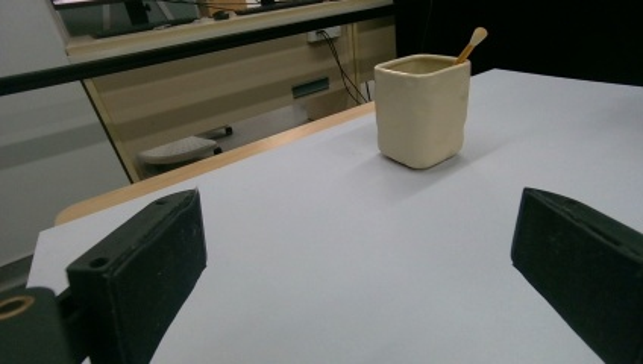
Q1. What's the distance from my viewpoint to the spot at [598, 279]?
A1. 68 millimetres

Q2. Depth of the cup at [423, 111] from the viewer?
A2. 327 millimetres

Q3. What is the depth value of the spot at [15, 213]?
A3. 1179 millimetres

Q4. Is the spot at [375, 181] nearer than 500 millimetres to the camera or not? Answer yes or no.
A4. yes

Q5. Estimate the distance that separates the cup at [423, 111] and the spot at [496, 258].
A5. 154 millimetres

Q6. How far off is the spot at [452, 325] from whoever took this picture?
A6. 205 millimetres

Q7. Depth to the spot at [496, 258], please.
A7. 247 millimetres

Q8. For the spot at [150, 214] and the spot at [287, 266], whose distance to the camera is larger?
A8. the spot at [287, 266]

